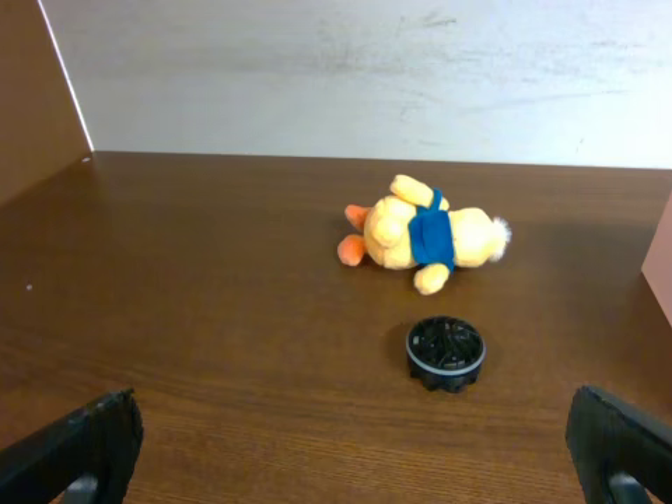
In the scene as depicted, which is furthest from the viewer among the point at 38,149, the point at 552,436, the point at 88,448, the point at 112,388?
the point at 38,149

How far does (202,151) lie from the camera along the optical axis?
66.9cm

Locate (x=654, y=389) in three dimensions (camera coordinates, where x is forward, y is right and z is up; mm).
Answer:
(282, 206, -89)

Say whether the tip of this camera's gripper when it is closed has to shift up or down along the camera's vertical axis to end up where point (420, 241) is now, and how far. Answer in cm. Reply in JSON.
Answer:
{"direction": "up", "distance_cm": 4.3}

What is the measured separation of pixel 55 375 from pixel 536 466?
1.068 ft

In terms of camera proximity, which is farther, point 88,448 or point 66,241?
point 66,241

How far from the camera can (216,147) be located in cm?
66.0

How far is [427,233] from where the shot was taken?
36.9 centimetres

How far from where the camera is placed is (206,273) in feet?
1.390

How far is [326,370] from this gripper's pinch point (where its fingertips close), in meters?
0.228

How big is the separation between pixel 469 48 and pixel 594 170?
8.50 inches

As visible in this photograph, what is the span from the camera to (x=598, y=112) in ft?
1.706

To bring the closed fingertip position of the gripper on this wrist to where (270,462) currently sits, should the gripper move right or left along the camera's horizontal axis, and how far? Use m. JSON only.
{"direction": "left", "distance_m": 0.041}

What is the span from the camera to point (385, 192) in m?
0.533

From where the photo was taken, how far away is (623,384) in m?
0.288

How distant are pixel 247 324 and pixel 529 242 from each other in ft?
0.896

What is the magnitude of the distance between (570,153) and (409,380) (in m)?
0.409

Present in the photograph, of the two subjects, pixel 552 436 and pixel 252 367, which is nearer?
pixel 552 436

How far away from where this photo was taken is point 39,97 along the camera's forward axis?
2.023ft

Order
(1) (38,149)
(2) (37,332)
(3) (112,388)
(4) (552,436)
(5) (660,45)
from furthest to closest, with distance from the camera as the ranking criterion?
(1) (38,149), (5) (660,45), (2) (37,332), (3) (112,388), (4) (552,436)

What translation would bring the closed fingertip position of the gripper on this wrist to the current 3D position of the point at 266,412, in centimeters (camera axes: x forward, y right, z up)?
(19.7, -4.8, -6.9)

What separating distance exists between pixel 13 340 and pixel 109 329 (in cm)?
7.4

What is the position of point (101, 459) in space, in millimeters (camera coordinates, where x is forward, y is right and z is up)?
(84, -42, -38)

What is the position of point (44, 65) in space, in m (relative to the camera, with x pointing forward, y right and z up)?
(0.621, -0.389, 0.249)

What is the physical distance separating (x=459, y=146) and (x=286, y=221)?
0.831ft

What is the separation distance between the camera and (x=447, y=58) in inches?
20.60

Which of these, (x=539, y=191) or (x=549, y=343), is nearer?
(x=549, y=343)
